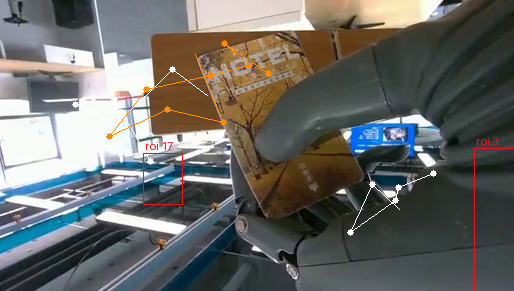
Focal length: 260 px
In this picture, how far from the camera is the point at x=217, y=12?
41.7 centimeters.
